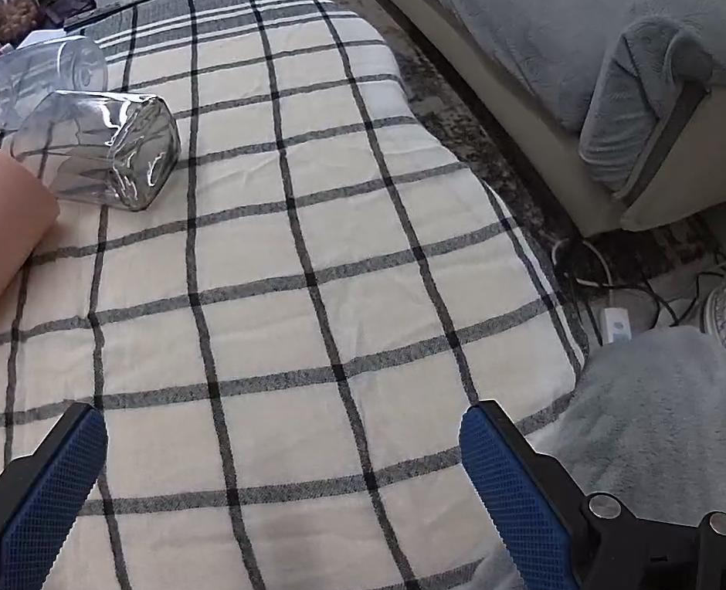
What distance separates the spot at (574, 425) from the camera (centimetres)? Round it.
Approximately 19cm.
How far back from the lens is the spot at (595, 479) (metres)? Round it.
Somewhere near 0.16m.
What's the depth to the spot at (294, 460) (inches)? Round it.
8in, roughly.
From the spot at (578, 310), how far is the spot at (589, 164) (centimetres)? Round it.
Around 30cm, point to point.
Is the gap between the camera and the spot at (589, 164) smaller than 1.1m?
Yes.
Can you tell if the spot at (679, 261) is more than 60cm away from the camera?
Yes.
